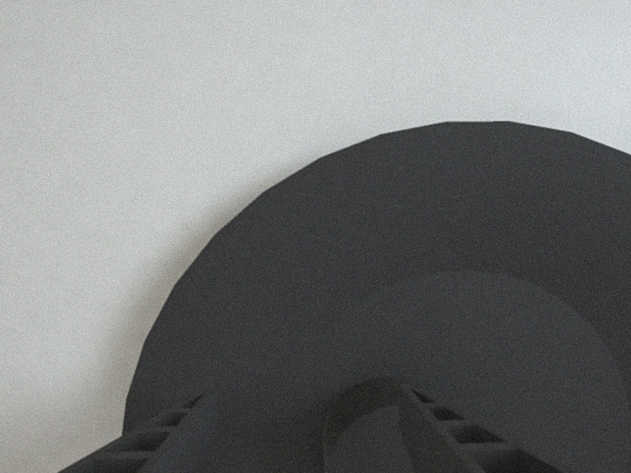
Question: Can you measure point (x=308, y=355) to the plate located at (x=414, y=295), in centimetres?
Answer: 4.5 centimeters

Question: Estimate the distance between the camera and the plate located at (x=414, y=295). [centimetres]
Answer: 14.0 centimeters

Question: What's the distance between point (x=94, y=342) and point (x=143, y=316), in centimetres?
Answer: 2.1 centimeters

Question: What distance is point (x=430, y=76) from the camera at, in centimetres?
Answer: 13.7 centimeters

Question: Can you estimate how far point (x=430, y=76) is from point (x=294, y=24), in centimetres?
Answer: 5.2 centimeters

Question: How far away does point (x=490, y=184) sit from the point where this was shot, in centimetres?
Answer: 12.8 centimeters

